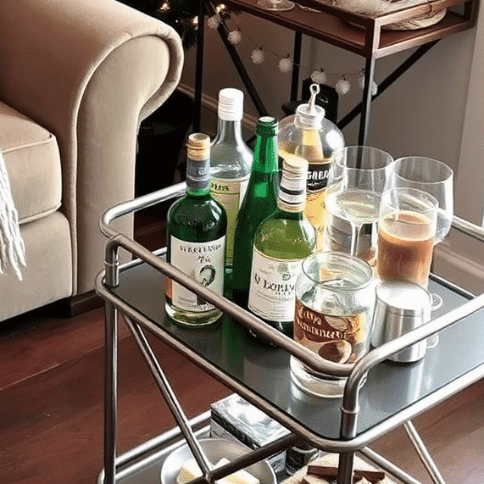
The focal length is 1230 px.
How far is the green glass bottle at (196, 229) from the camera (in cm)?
173.6
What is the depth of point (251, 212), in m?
1.739
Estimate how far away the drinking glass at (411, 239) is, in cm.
171.3
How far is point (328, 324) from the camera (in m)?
1.586
